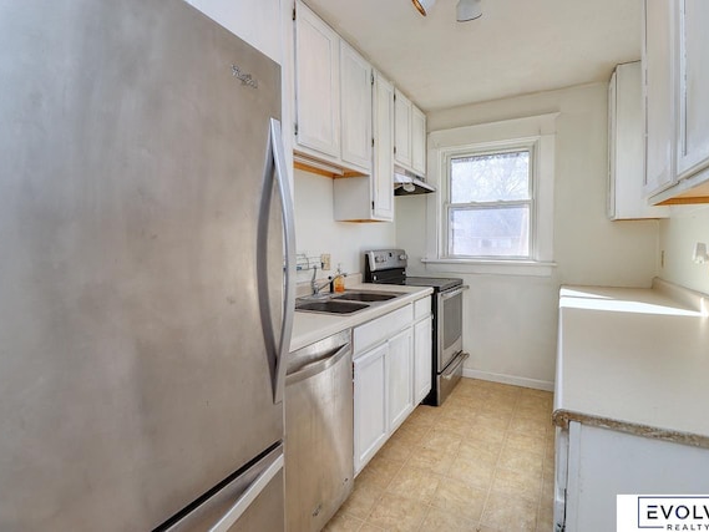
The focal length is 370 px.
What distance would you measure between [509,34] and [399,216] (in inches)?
70.5

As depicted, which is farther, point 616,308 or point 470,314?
point 470,314

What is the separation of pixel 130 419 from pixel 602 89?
3.56 metres

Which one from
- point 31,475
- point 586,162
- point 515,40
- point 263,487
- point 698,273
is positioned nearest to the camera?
point 31,475

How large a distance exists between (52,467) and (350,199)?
224 centimetres

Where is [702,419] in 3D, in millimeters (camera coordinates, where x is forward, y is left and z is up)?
(725, -698, -307)

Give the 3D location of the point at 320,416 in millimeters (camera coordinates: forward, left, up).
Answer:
(1483, 134, -605)

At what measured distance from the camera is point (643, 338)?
4.34 ft

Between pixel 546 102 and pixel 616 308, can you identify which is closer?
pixel 616 308

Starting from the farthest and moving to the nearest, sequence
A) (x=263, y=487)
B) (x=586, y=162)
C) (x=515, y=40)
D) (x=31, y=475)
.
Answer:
(x=586, y=162)
(x=515, y=40)
(x=263, y=487)
(x=31, y=475)

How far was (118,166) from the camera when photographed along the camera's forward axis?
0.66 m

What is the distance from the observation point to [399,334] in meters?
2.25

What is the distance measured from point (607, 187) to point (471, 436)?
2120mm

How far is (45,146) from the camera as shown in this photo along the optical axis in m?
0.57

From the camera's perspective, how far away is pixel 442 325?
289cm

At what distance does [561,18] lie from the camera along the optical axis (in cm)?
202

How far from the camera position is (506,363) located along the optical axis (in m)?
3.25

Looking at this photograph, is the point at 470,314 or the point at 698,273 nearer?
the point at 698,273

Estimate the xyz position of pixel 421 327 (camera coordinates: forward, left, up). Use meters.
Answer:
(2.62, -0.48, -0.44)

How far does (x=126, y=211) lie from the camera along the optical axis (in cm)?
67

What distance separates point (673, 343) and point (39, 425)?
172 centimetres

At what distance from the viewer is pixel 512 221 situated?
10.6ft

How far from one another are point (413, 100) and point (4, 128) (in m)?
3.07
